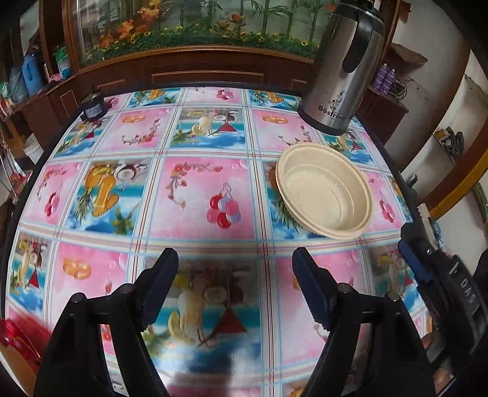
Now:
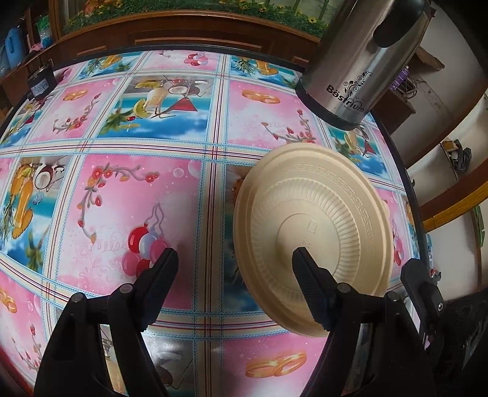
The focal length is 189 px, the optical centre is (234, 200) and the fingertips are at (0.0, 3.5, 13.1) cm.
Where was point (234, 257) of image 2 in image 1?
[276, 208]
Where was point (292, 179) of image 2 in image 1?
[302, 165]
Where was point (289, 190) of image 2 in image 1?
[301, 172]
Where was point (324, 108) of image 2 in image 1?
[319, 122]
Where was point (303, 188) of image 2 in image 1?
[310, 171]
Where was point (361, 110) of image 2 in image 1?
[344, 119]
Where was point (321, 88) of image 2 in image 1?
[314, 108]
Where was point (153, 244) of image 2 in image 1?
[227, 204]
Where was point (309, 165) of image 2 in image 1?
[311, 156]
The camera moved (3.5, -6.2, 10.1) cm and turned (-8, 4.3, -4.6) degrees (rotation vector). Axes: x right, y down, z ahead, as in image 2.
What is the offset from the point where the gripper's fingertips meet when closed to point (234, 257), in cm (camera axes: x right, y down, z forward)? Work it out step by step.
Match in image 1: (276, 208)
Lens distortion: small
With the camera's turn undone = (276, 208) rotated by (8, -4.3, 4.6) degrees = (262, 184)
Parallax in y = 184 - 257 = -73 px
Pixels from centre = 184 - 200 = -16 px
Depth = (focal length * move down - pixels from centre * move ahead) / parallax = (189 * (-6.2) - (-16) * 10.1) / (-73) = (-1171.8 - (-161.6)) / (-73) = -1010.2 / (-73) = 13.8 cm
Right of the camera = (x - centre x) * depth / focal length = (234 - 234) * 13.8 / 189 = 0.0 cm
Down from the camera = (y - centre y) * depth / focal length = (257 - 200) * 13.8 / 189 = 4.2 cm
From the fingertips = (right, down, depth) - fingertips = (0.0, 4.2, 13.8) - (0.0, 3.5, 13.1) = (0.0, 0.7, 0.7) cm
Between the fingers? maybe
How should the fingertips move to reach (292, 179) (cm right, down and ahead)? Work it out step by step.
Match in image 1: (302, 165)
Lens distortion: small
With the camera's turn undone = (302, 165) rotated by (8, -4.3, 4.6) degrees = (292, 143)
Parallax in y = 143 - 179 = -36 px
Pixels from centre = 143 - 200 = -57 px
Depth = (focal length * move down - pixels from centre * move ahead) / parallax = (189 * (-6.2) - (-57) * 10.1) / (-36) = (-1171.8 - (-575.7)) / (-36) = -596.1 / (-36) = 16.6 cm
Right of the camera ≈ 5.3 cm
Down from the camera ≈ -1.9 cm
From the fingertips = (right, down, depth) - fingertips = (5.3, -1.9, 16.6) - (0.0, 3.5, 13.1) = (5.3, -5.4, 3.5) cm
Between the fingers? no
